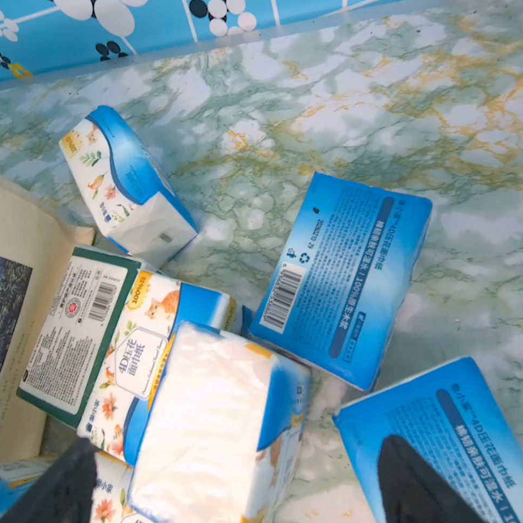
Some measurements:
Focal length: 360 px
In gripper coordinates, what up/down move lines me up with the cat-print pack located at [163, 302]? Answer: 7.5cm down
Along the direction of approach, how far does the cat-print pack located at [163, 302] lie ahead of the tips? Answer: Approximately 17.8cm
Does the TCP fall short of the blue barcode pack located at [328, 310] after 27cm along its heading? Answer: No
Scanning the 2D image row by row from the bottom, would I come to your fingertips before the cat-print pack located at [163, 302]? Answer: Yes
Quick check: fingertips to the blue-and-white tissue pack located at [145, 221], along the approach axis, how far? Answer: Approximately 23.6cm
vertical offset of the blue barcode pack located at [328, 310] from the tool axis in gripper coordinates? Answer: 5.6cm down
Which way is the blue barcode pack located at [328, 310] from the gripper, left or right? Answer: Right
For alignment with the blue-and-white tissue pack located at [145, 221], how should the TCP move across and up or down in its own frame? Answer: 7.6cm left; 3.3cm down
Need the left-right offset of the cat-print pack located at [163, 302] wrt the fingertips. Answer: 5.4cm left
